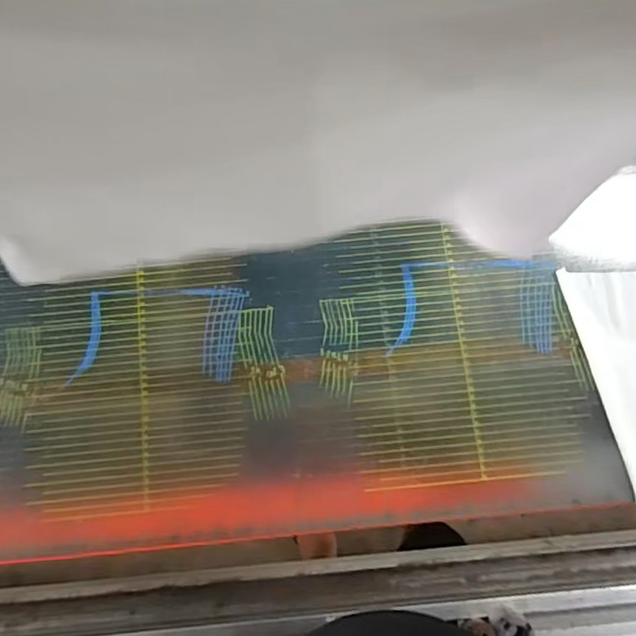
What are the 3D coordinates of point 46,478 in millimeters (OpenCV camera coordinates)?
(-324, 186, 625)

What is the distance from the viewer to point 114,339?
64.3cm

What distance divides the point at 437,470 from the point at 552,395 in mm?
168

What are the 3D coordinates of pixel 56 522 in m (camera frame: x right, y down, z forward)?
(-0.306, 0.233, 0.620)

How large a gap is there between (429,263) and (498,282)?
0.09 metres

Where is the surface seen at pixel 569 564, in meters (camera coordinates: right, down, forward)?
(0.281, 0.271, 0.654)

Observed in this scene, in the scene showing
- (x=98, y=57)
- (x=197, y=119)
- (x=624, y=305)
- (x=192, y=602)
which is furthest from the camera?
(x=624, y=305)

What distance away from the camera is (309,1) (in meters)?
0.52

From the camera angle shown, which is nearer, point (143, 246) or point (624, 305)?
point (143, 246)

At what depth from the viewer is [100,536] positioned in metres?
0.62

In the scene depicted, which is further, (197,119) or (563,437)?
(563,437)

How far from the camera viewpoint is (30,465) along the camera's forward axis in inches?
24.55

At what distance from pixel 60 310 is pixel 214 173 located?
0.871ft

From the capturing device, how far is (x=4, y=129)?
459 mm

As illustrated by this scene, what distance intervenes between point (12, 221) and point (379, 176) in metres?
0.41

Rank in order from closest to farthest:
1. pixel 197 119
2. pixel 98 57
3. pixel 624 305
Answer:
pixel 98 57, pixel 197 119, pixel 624 305

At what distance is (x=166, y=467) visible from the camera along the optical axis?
63.4cm

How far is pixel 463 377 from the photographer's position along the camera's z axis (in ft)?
2.16

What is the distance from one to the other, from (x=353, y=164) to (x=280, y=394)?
0.29 meters

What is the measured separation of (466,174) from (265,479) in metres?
0.42

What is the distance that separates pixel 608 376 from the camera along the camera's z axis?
26.22 inches

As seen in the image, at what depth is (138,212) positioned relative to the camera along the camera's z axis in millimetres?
579

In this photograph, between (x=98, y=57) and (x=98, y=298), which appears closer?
(x=98, y=57)
